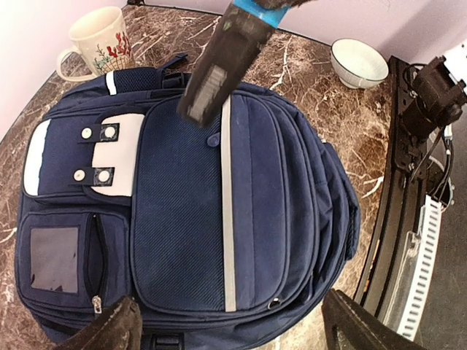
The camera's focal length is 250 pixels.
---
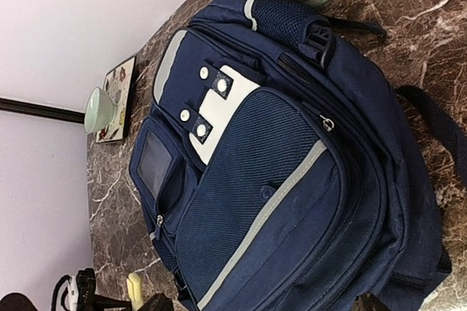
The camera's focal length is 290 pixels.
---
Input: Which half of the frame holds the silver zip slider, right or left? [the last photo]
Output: right
